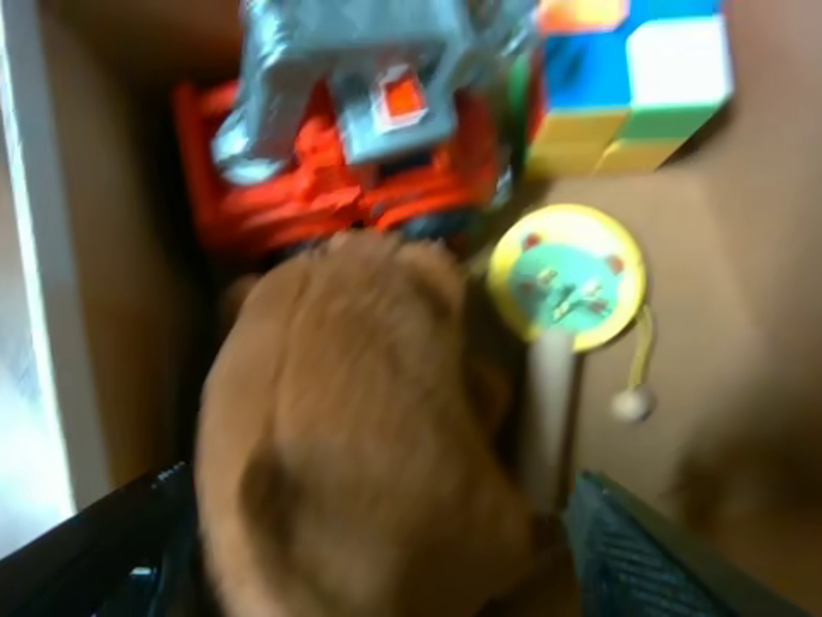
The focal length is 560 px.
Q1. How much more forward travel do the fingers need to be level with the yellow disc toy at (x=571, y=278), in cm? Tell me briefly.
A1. It's 10.5cm.

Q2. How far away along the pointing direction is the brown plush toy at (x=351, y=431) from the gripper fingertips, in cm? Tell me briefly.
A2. About 1.6cm, forward only.

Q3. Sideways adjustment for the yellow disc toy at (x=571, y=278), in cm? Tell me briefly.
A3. It's 6.5cm right.

